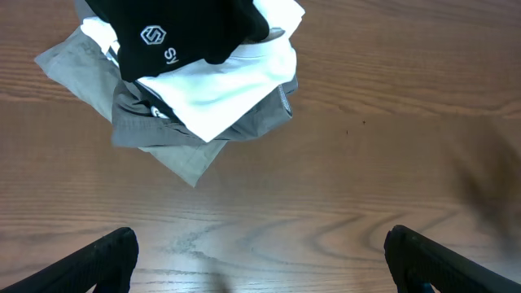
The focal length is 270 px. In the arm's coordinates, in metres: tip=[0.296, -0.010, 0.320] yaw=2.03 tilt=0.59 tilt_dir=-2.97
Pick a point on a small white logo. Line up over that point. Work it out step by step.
Small white logo: at (152, 33)
Spot straight below the gripper: (222, 188)
Error right in the image ≈ -0.076 m
Error up in the image ≈ 0.155 m
Image right, in the arm's axes = (cos(yaw), sin(yaw)) = (cos(2.03), sin(2.03)) = (-0.443, 0.896)
Image up, in the arm's axes = (-sin(yaw), cos(yaw)) = (-0.896, -0.443)
Move = error right × image right + error up × image up = -0.076 × (-0.443, 0.896) + 0.155 × (-0.896, -0.443) = (-0.105, -0.137) m
New position = tip + move = (0.296, -0.010) + (-0.105, -0.137) = (0.191, -0.147) m
Distance to move = √((-0.105)² + (-0.137)²) = 0.173 m
Lined up already (within 0.02 m)? 0.173 ≥ 0.02, so no
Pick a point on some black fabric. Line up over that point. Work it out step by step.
Black fabric: at (207, 25)
Spot straight below the gripper: (222, 188)
Error right in the image ≈ -0.027 m
Error up in the image ≈ 0.174 m
Image right, in the arm's axes = (cos(yaw), sin(yaw)) = (cos(2.03), sin(2.03)) = (-0.443, 0.896)
Image up, in the arm's axes = (-sin(yaw), cos(yaw)) = (-0.896, -0.443)
Move = error right × image right + error up × image up = -0.027 × (-0.443, 0.896) + 0.174 × (-0.896, -0.443) = (-0.144, -0.101) m
New position = tip + move = (0.296, -0.010) + (-0.144, -0.101) = (0.152, -0.111) m
Distance to move = √((-0.144)² + (-0.101)²) = 0.176 m
Lined up already (within 0.02 m)? 0.176 ≥ 0.02, so no
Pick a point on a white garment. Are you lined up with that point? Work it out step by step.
White garment: at (210, 93)
Spot straight below the gripper: (222, 188)
Error right in the image ≈ -0.022 m
Error up in the image ≈ 0.120 m
Image right, in the arm's axes = (cos(yaw), sin(yaw)) = (cos(2.03), sin(2.03)) = (-0.443, 0.896)
Image up, in the arm's axes = (-sin(yaw), cos(yaw)) = (-0.896, -0.443)
Move = error right × image right + error up × image up = -0.022 × (-0.443, 0.896) + 0.120 × (-0.896, -0.443) = (-0.098, -0.073) m
New position = tip + move = (0.296, -0.010) + (-0.098, -0.073) = (0.198, -0.083) m
Distance to move = √((-0.098)² + (-0.073)²) = 0.122 m
Lined up (within 0.02 m)? 0.122 ≥ 0.02, so no
